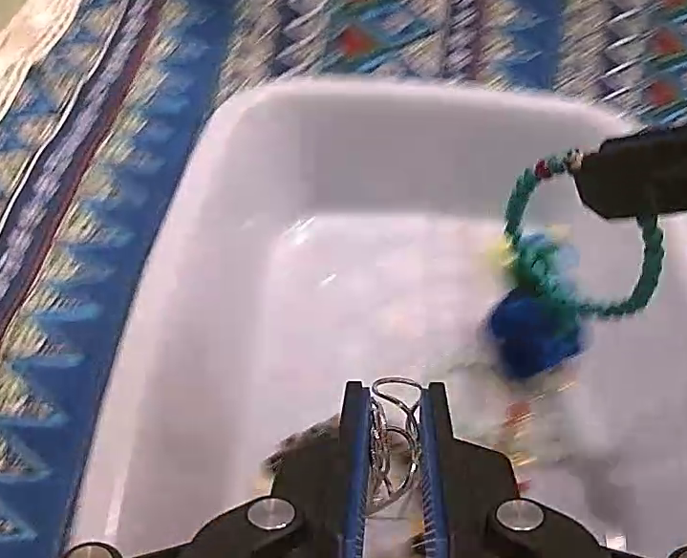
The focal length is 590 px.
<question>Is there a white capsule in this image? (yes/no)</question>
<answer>no</answer>
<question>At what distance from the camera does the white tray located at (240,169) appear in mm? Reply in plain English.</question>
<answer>The depth of the white tray located at (240,169) is 271 millimeters.</answer>
